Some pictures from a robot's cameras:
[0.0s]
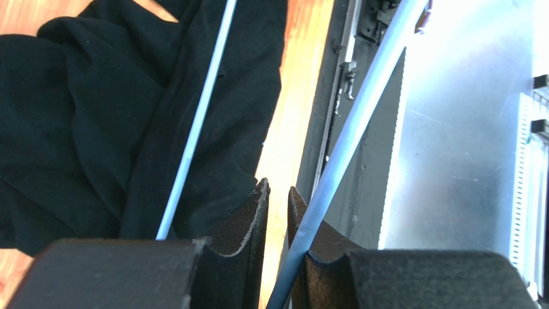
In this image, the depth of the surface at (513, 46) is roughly 621 mm.
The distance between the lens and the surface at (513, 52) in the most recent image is 619 mm.
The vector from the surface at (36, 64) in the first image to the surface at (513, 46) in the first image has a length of 845 mm.
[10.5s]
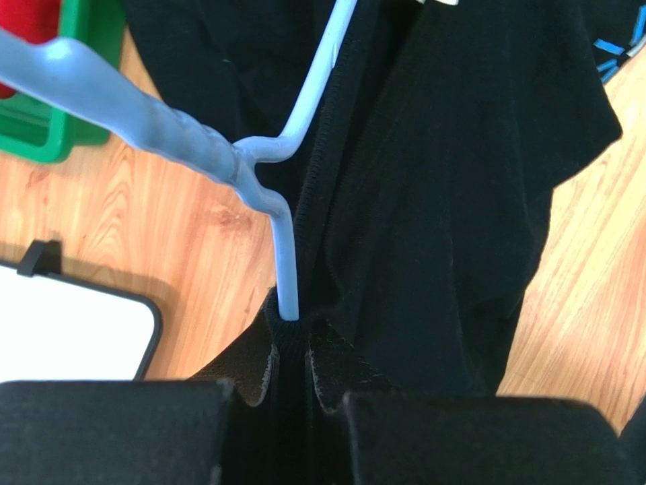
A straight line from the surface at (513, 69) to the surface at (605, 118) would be 57 mm long.
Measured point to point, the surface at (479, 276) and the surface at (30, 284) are 330 mm apart.
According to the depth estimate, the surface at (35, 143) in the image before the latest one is 221 mm from the camera.
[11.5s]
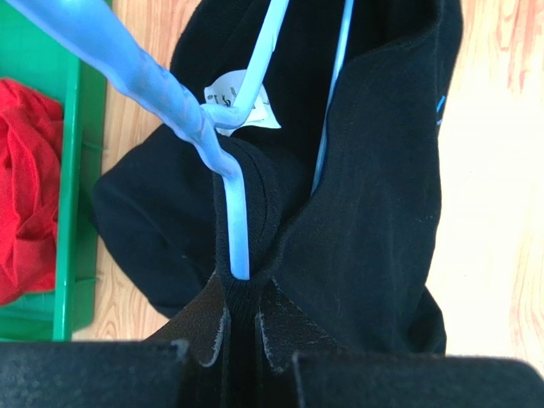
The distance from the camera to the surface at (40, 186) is 324 mm.
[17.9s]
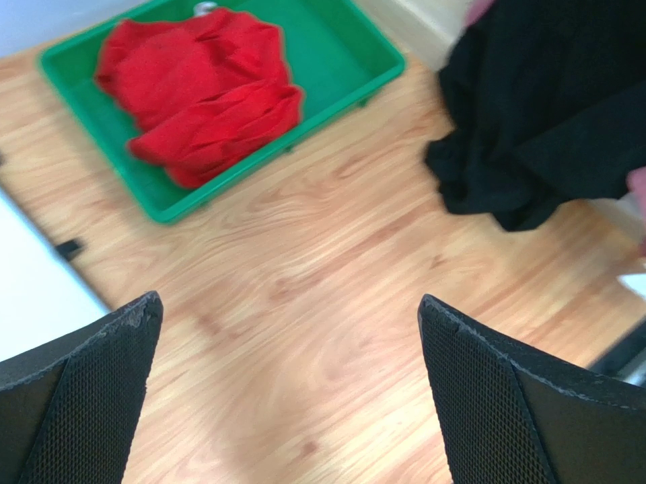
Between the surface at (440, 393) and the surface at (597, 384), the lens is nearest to the surface at (597, 384).
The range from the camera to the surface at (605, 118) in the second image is 232 mm.
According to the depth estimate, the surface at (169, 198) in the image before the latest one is 309 mm from the camera.
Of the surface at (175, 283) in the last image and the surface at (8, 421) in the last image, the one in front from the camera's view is the surface at (8, 421) in the last image.
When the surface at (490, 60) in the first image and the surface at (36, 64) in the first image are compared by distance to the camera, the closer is the surface at (36, 64) in the first image.
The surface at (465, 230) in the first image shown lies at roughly 509 mm from the camera.
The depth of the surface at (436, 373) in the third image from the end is 240 mm.
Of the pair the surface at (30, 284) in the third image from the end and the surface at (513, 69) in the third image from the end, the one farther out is the surface at (30, 284) in the third image from the end.
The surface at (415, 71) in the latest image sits 636 mm from the camera.
